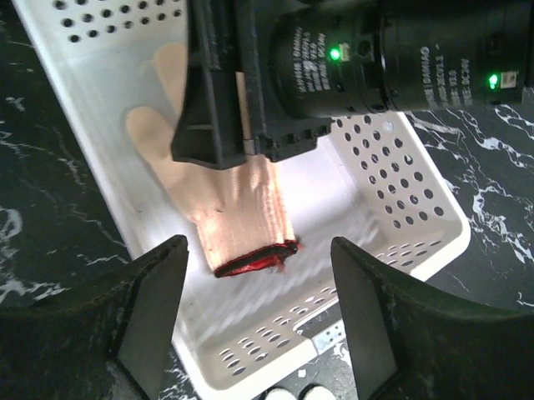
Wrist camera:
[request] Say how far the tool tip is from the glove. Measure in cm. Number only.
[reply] 8.5
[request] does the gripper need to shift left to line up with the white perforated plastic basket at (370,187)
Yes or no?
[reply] No.
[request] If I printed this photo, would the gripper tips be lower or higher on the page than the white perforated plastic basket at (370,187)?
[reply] Lower.
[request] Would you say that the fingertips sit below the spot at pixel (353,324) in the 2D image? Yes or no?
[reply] No.
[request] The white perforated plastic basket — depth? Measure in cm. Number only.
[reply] 29.7
